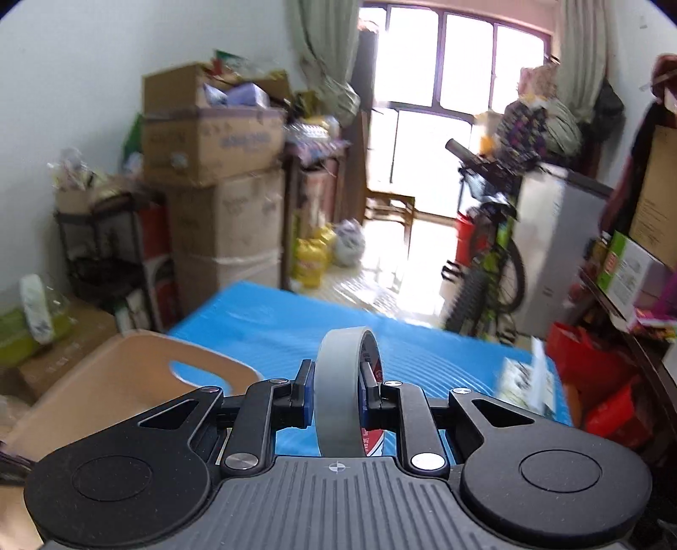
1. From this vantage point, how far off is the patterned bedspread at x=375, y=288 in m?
This photo doesn't show any patterned bedspread.
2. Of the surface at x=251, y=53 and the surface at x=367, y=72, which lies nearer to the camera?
the surface at x=251, y=53
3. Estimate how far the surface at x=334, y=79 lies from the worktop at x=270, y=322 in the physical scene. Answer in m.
~1.67 meters
